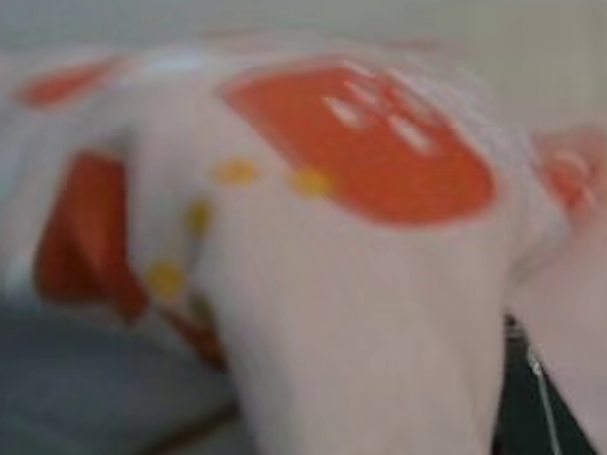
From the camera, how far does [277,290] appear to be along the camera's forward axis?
7.1cm

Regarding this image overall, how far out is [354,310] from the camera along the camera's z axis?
69mm

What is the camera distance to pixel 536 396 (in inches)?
2.81

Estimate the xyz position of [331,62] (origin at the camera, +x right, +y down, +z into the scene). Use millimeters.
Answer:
(3, -19, 91)

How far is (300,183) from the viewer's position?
78 mm

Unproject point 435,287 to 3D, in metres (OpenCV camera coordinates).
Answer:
(0.012, 0.005, 0.072)

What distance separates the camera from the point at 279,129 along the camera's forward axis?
0.082 meters

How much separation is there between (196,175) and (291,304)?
0.75 inches

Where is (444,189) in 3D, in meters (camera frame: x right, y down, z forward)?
(0.014, -0.004, 0.076)

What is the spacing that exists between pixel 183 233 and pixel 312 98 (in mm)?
20

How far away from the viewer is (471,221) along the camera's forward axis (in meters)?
0.076

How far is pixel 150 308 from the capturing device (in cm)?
8.9

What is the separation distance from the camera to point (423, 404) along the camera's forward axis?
66mm

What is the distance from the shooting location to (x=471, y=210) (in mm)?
77
